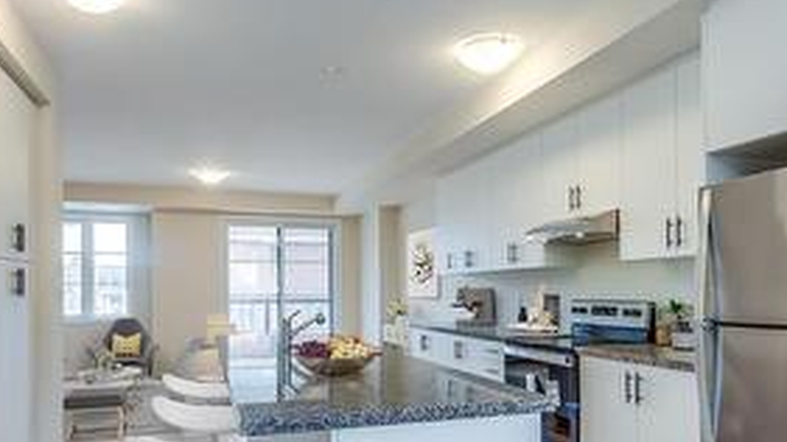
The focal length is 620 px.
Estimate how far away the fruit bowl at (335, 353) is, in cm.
234.4
